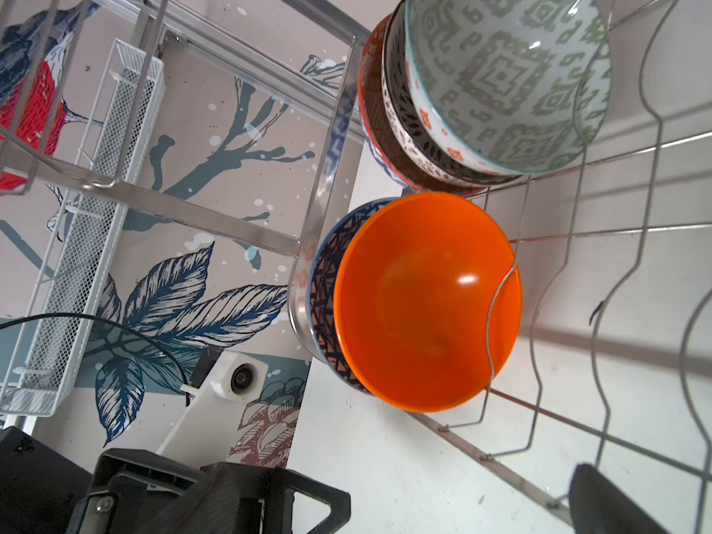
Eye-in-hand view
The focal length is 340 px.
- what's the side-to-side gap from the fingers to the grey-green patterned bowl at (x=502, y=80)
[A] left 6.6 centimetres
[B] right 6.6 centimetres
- B
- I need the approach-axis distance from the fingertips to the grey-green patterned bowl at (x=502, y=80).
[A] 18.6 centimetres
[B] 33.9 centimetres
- A
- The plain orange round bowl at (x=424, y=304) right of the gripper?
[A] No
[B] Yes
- B
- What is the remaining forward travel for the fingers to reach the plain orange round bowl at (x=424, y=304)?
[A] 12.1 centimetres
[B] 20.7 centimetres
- A
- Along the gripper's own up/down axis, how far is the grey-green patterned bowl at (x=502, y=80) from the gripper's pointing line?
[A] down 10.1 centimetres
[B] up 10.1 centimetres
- B
